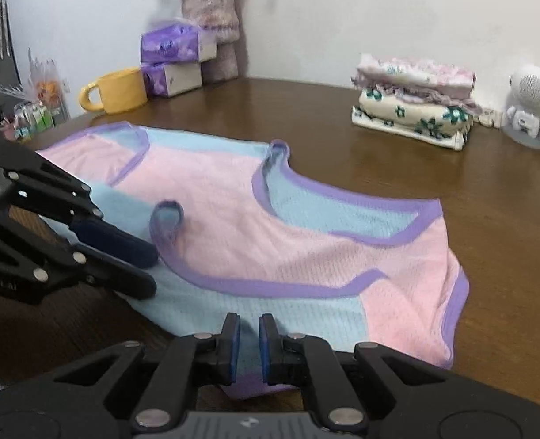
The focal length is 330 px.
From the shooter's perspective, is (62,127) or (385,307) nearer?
(385,307)

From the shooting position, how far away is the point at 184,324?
172mm

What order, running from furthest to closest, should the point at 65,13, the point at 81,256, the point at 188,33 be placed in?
the point at 65,13 → the point at 188,33 → the point at 81,256

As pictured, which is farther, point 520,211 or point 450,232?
point 520,211

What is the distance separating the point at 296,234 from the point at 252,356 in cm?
9.9

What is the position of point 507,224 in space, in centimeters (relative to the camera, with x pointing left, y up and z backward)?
(-21.4, -0.1, -24.1)

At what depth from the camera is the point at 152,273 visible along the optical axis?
20.5cm

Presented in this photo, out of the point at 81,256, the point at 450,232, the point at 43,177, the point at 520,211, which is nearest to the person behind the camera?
the point at 81,256

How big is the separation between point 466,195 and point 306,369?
0.901 ft

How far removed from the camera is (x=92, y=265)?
6.32 inches

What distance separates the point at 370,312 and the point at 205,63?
26.97 inches

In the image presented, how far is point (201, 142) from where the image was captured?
39.1 cm

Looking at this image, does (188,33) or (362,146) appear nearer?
(362,146)

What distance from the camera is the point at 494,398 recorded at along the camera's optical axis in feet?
0.168

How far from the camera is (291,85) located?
0.644 meters

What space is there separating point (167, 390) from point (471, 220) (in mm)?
272

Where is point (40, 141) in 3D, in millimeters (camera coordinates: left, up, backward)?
(446, 162, -524)

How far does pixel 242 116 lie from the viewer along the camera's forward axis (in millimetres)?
482

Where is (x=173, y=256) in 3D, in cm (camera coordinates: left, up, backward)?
(6.6, -2.5, -21.8)

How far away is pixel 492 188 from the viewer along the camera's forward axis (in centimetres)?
29.0

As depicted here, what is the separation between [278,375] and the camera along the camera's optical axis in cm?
9.4

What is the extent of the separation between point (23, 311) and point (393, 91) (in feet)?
1.531

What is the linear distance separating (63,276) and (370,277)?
17.1 centimetres
